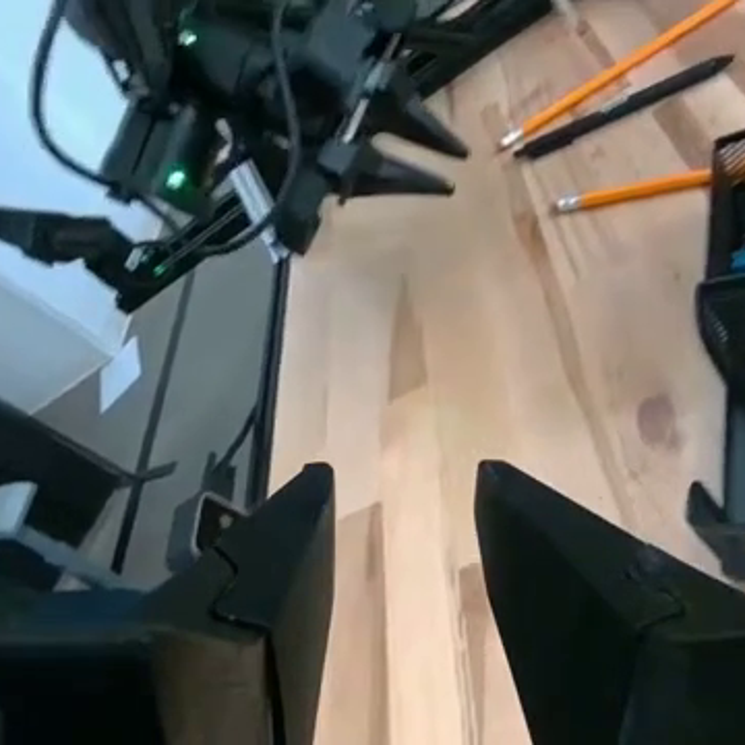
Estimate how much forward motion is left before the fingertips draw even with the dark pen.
0.354 m.
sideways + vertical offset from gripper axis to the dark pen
0.205 m right / 0.086 m up.
